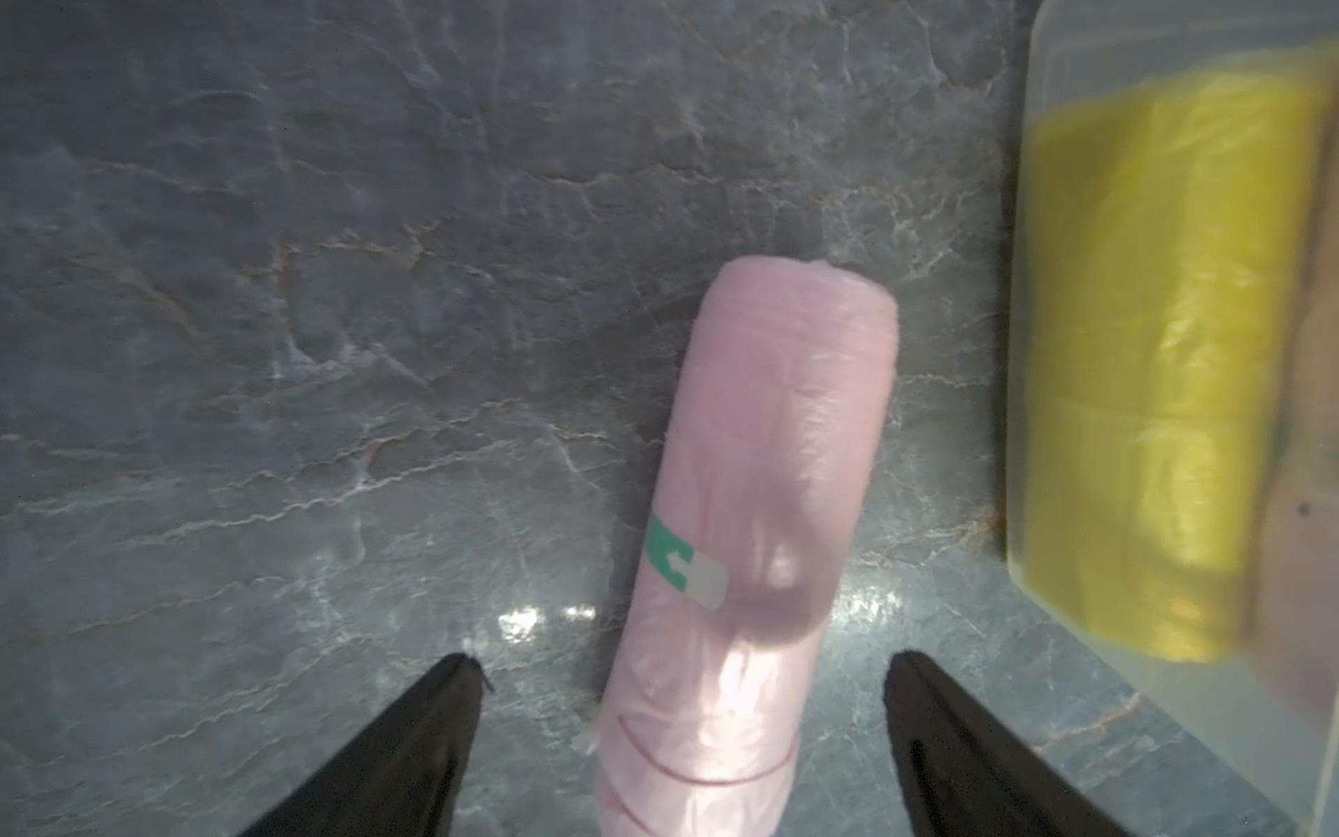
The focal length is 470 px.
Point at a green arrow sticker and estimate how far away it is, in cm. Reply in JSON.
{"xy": [699, 577], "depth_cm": 10.1}
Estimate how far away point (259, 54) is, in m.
0.106
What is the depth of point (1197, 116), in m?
0.094
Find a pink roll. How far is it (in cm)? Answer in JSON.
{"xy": [774, 434], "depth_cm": 9.4}
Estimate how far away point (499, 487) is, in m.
0.134
